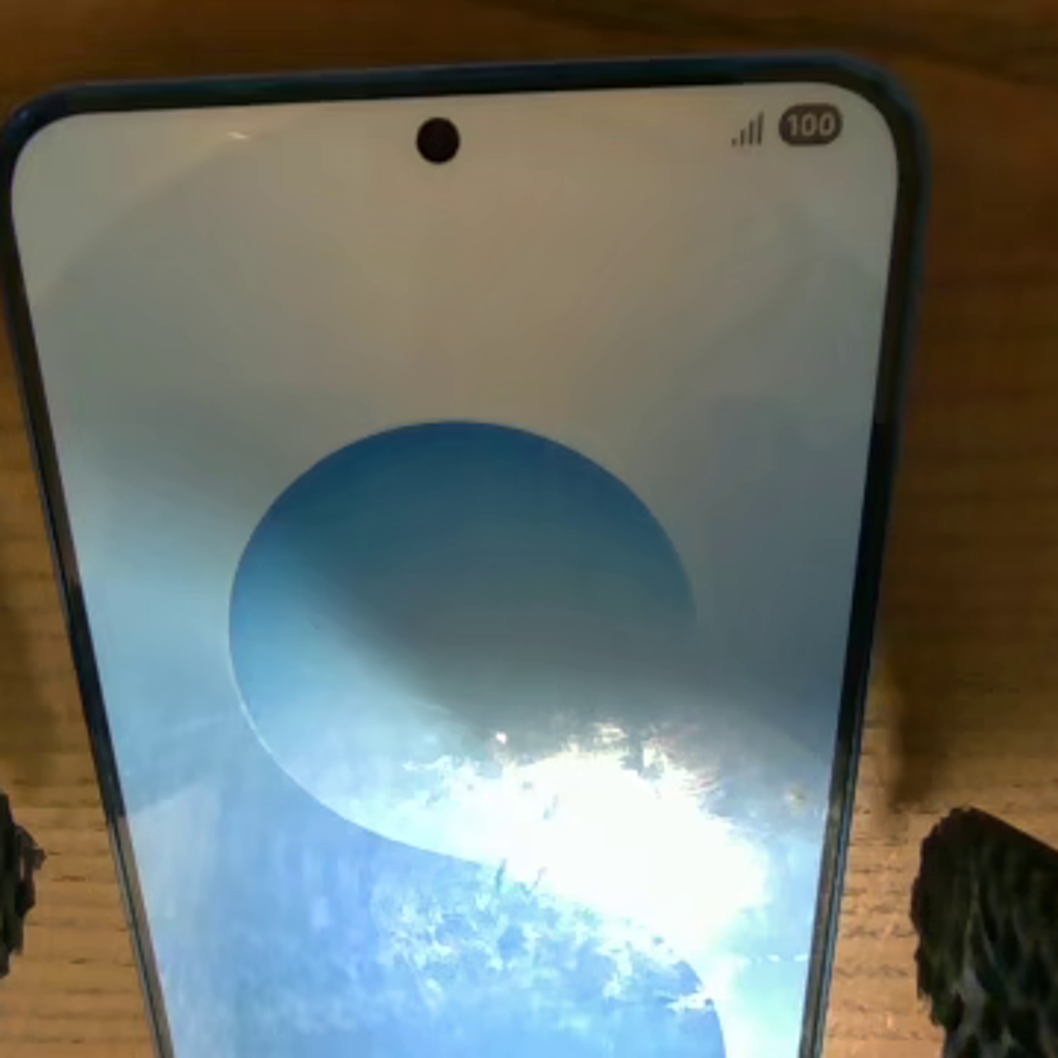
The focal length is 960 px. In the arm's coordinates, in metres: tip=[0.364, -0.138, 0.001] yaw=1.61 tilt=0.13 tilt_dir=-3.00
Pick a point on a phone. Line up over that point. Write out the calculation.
Phone: at (456, 530)
Where the gripper would land: (460, 854)
Error right in the picture ≈ -0.001 m
Error up in the picture ≈ 0.035 m
Picture right, in the arm's axes = (cos(yaw), sin(yaw)) = (cos(1.61), sin(1.61)) = (-0.039, 0.999)
Picture up, in the arm's axes = (-sin(yaw), cos(yaw)) = (-0.999, -0.039)
Move = error right × picture right + error up × picture up = -0.001 × (-0.039, 0.999) + 0.035 × (-0.999, -0.039) = (-0.035, -0.002) m
Target = tip + move = (0.364, -0.138) + (-0.035, -0.002) = (0.329, -0.140) m
Distance to move = √((-0.035)² + (-0.002)²) = 0.035 m
Already lined up (within 0.02 m)? 0.035 ≥ 0.02, so no
